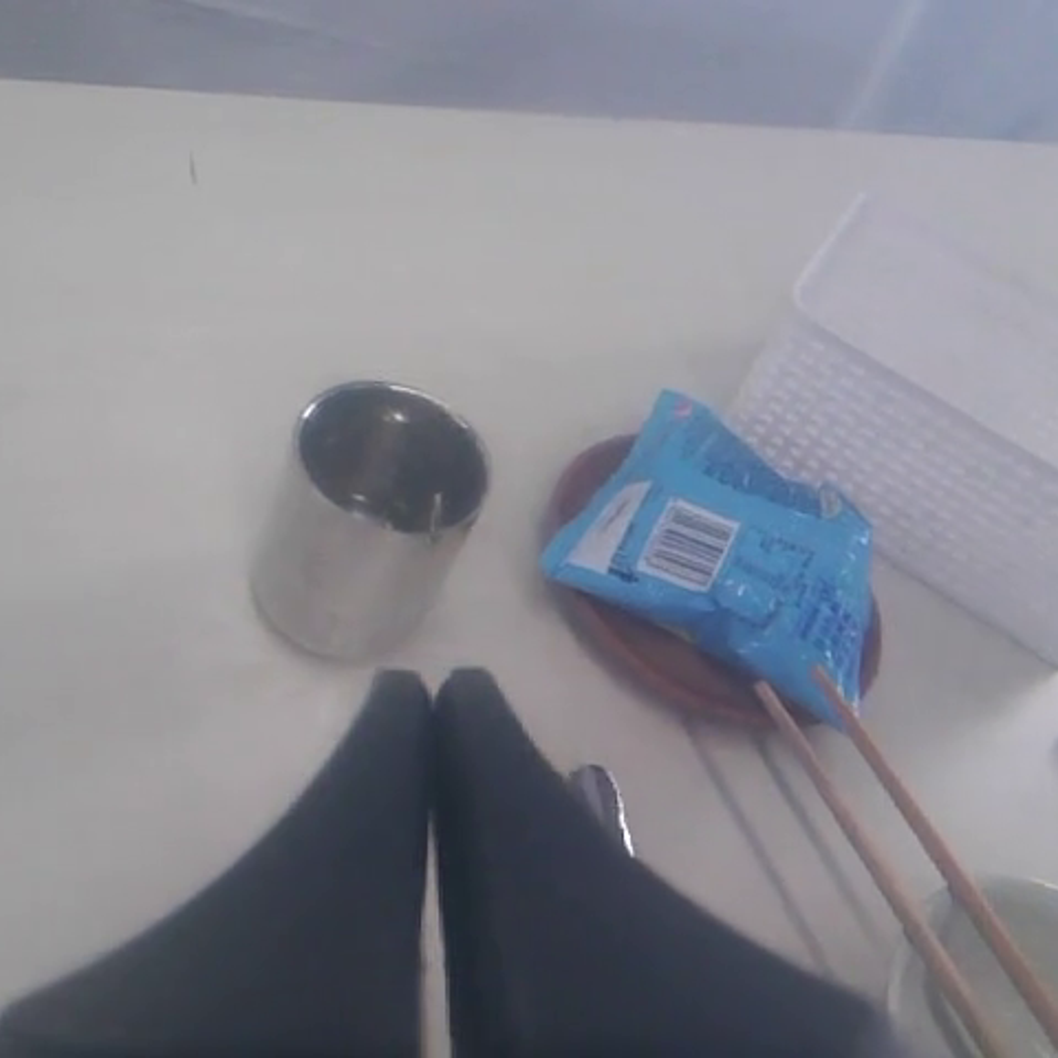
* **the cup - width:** 6 centimeters
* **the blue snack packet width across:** 11 centimeters
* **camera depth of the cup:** 38 centimeters
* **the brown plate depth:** 42 centimeters
